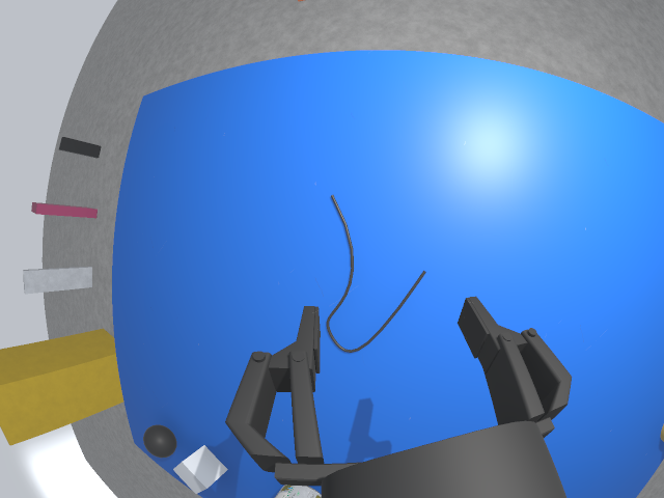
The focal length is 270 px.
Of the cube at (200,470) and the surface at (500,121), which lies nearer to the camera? surface at (500,121)
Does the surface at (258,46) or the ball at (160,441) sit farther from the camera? surface at (258,46)
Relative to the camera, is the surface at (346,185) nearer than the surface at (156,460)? Yes
